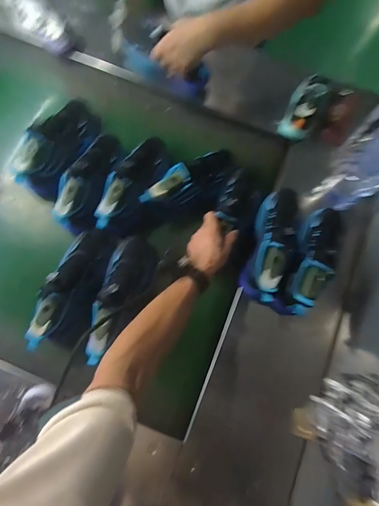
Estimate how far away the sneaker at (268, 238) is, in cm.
62.6
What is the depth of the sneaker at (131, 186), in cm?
67.0
